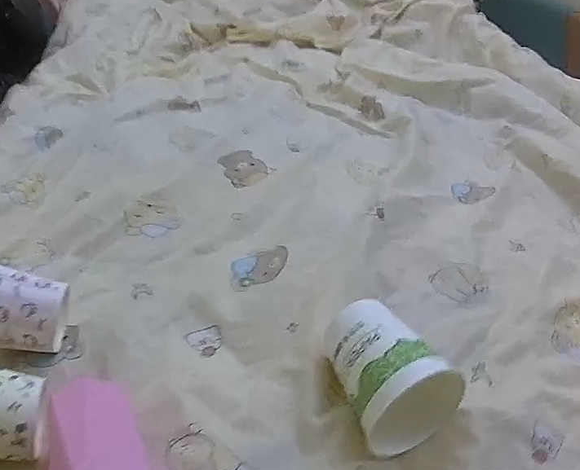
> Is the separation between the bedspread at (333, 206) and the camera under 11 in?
No.
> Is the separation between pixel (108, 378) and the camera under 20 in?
Yes.
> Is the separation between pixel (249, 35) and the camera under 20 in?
No.
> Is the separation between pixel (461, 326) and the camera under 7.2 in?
No.
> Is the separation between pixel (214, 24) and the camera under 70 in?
Yes.
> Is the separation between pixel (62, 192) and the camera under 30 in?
Yes.
